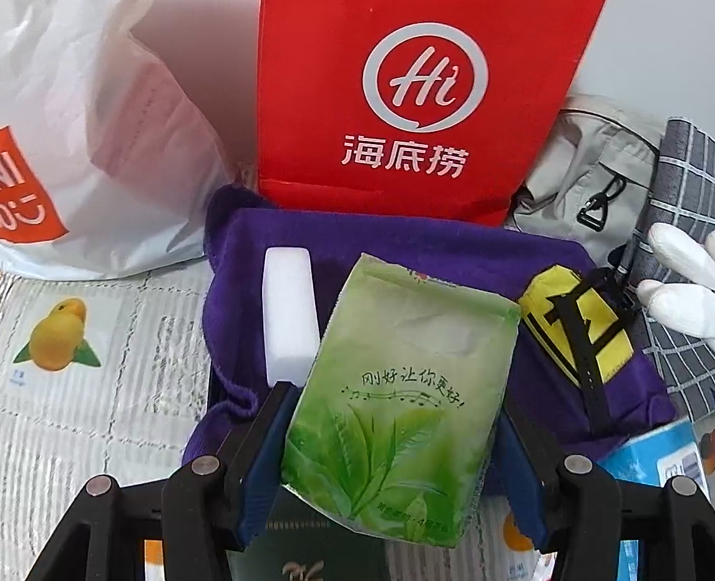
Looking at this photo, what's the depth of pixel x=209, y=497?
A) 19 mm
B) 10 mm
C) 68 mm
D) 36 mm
C) 68 mm
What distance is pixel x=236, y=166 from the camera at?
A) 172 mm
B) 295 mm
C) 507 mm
B) 295 mm
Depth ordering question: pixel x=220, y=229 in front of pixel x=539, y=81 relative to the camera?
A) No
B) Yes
A) No
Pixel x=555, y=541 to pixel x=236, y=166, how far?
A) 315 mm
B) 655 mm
A) 315 mm
